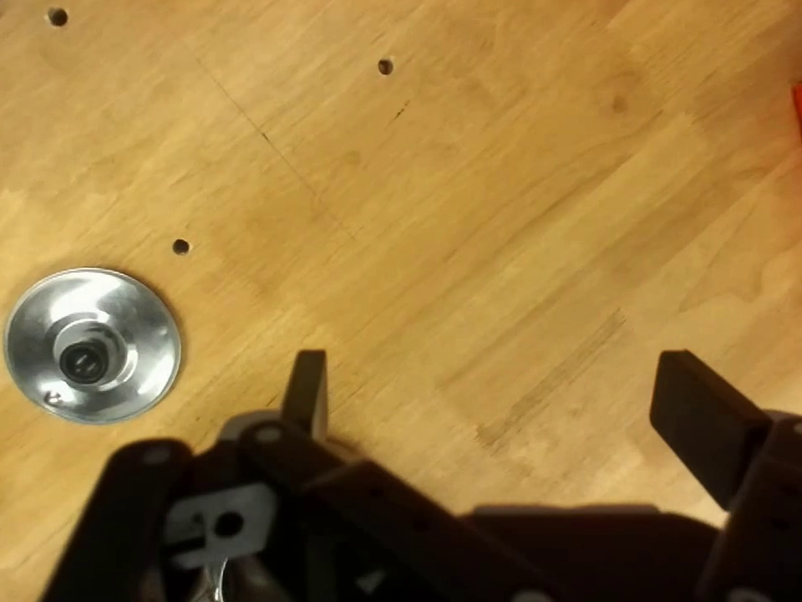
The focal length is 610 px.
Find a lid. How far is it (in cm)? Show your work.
Pixel: (137, 334)
Opposite edges: (92, 268), (92, 424)
Apparent span = 424 - 268 = 156 px
Actual span ≈ 9.4 cm
Depth = focal length * actual span / apparent span = 610 * 9.4 / 156 = 36.8 cm
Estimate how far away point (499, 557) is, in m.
0.07
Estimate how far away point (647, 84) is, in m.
0.39
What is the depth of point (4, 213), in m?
0.34
